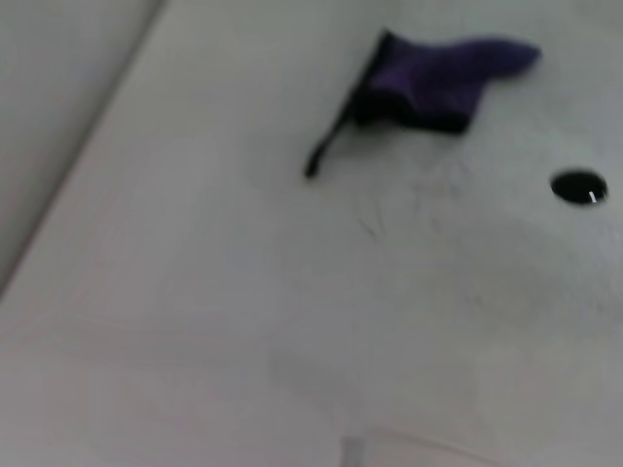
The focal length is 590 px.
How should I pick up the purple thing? Pinch a raised fold of it gently from above and lift slowly.
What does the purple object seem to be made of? It seems to be made of soft fabric.
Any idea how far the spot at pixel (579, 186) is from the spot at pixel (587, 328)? Approx. 99 mm.
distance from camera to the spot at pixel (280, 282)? Approx. 382 mm.
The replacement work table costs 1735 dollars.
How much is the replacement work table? 1735 dollars
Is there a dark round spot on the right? Yes, there is a dark round spot on the right side of the pale surface.
